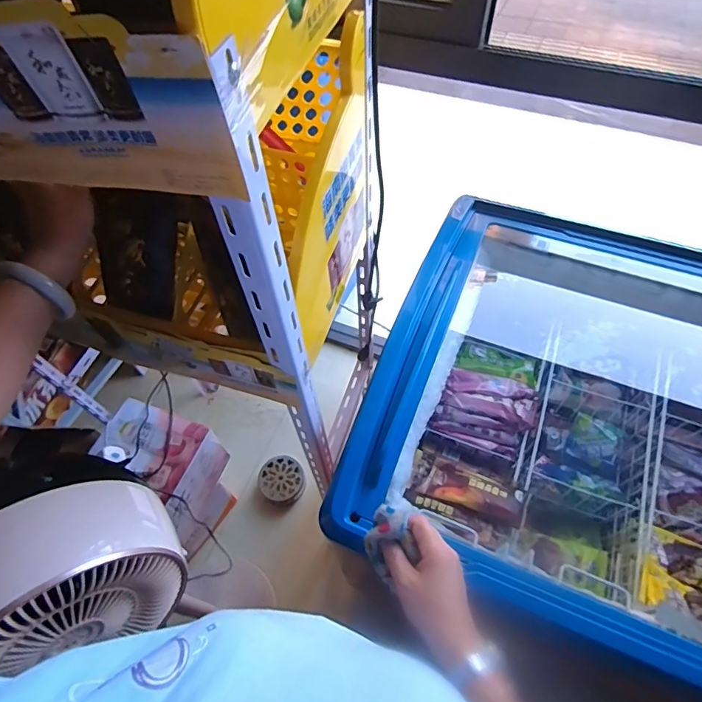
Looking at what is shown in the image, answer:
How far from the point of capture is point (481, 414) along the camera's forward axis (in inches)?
31.90

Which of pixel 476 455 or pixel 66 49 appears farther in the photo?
pixel 476 455

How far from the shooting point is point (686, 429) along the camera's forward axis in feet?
2.711

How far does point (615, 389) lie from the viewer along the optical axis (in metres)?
0.906

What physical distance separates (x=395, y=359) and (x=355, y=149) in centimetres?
30.7

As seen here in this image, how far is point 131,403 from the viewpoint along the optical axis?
1.163 metres

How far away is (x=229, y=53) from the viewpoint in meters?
0.259

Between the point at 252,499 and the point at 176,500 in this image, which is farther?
the point at 252,499

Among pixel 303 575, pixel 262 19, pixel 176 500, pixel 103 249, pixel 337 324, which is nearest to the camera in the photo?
pixel 262 19

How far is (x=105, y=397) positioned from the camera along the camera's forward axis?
1571mm

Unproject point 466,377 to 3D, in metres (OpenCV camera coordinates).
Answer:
(0.213, 0.049, 0.835)

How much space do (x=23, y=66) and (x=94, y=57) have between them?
47 mm

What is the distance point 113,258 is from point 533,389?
700 mm

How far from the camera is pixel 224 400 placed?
1.600m

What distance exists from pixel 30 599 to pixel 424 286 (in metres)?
0.637

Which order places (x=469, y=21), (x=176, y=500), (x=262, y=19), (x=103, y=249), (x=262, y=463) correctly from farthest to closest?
(x=262, y=463)
(x=176, y=500)
(x=469, y=21)
(x=103, y=249)
(x=262, y=19)

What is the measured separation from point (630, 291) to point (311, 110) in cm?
62.2

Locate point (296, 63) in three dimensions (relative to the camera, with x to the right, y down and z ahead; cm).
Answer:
(-4.2, -22.0, 34.5)

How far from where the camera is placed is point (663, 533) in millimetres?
745

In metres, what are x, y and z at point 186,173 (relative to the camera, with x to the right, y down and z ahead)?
(-0.113, -0.122, 0.310)

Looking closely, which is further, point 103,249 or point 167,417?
point 167,417

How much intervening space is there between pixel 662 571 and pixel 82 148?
0.895 metres

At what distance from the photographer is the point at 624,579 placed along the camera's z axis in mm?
734
